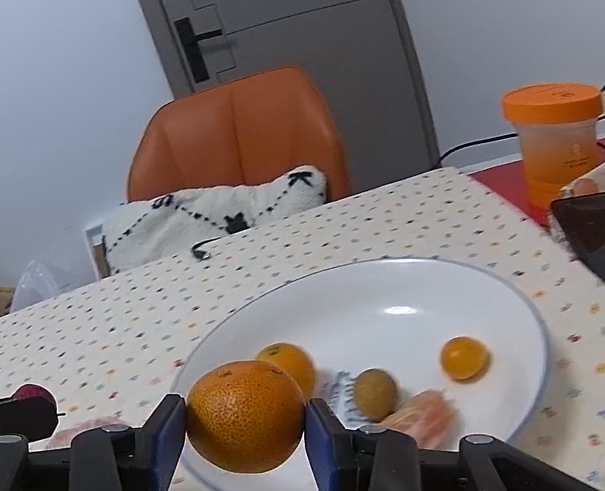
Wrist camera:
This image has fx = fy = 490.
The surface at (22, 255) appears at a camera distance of 1.7m.
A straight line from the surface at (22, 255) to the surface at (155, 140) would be 1.1m long.
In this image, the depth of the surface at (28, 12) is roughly 1.4m.
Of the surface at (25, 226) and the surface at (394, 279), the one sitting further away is the surface at (25, 226).
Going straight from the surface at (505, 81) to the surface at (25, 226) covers 1.7m.
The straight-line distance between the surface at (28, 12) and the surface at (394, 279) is 1.8m.
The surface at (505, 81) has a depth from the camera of 1.2m.
